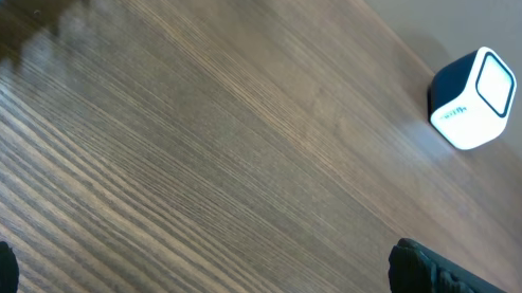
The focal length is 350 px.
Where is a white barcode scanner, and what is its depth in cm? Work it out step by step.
Position in the image: (470, 94)
Edges: (440, 132), (507, 65)
Span in the image = sqrt((507 - 440)^2 + (132 - 65)^2) = 95 px
True span: about 13.6 cm
Depth = focal length * true span / span in the image = 350 * 13.6 / 95 = 50.1 cm
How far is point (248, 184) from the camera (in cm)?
26.2
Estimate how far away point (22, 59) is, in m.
0.206
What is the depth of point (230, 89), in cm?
29.5
